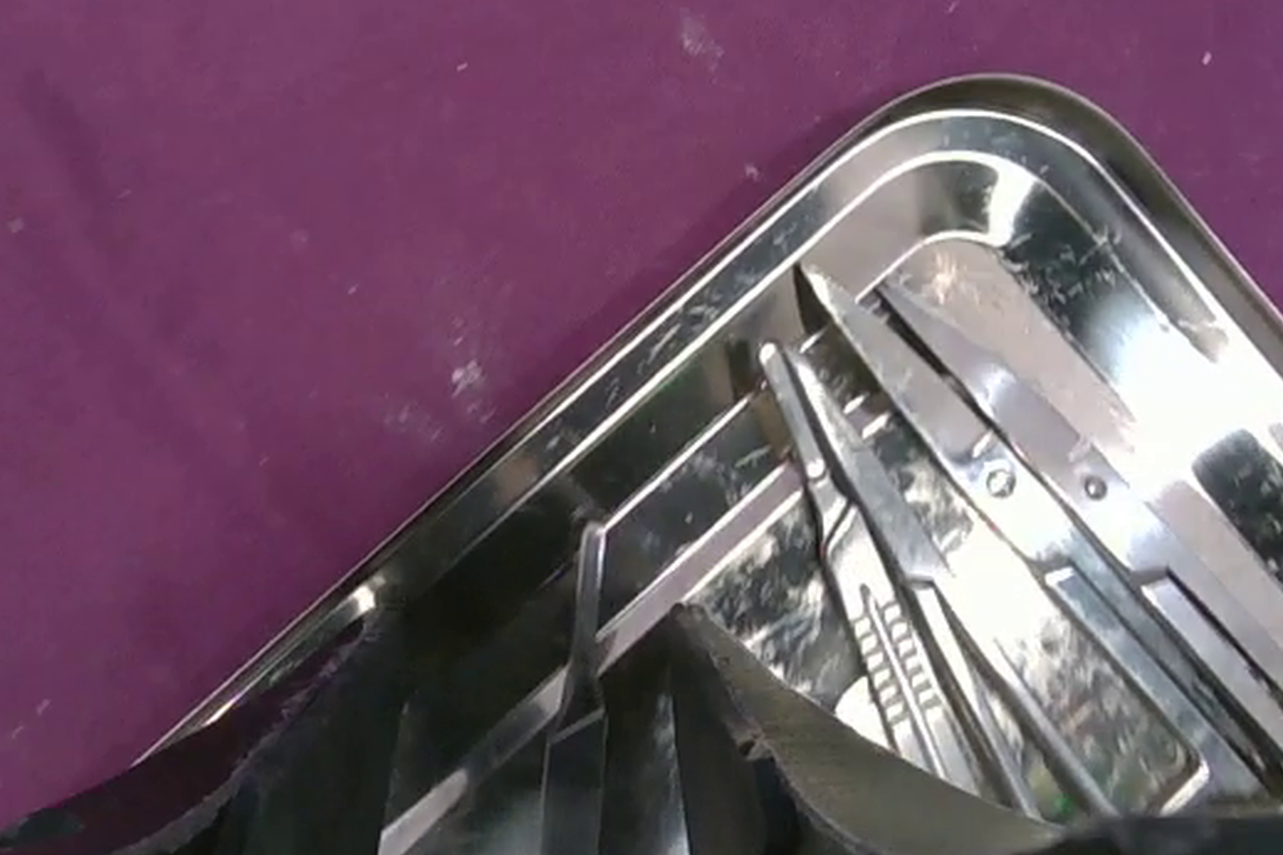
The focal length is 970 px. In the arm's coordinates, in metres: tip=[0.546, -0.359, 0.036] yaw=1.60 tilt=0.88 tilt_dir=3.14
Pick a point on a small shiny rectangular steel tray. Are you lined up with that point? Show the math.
Small shiny rectangular steel tray: at (990, 198)
Going straight down, the gripper lands at: (539, 613)
Error right in the picture: about 0.075 m
Error up in the picture: about 0.069 m
Picture right, in the arm's axes = (cos(yaw), sin(yaw)) = (cos(1.60), sin(1.60)) = (-0.029, 1.000)
Picture up, in the arm's axes = (-sin(yaw), cos(yaw)) = (-1.000, -0.029)
Move = error right * picture right + error up * picture up = 0.075 * (-0.029, 1.000) + 0.069 * (-1.000, -0.029) = (-0.071, 0.073) m
Goal = tip + move = (0.546, -0.359) + (-0.071, 0.073) = (0.475, -0.286) m
Distance to move = sqrt((-0.071)^2 + 0.073^2) = 0.102 m
Lined up (within 0.02 m)? 0.102 >= 0.02, so no
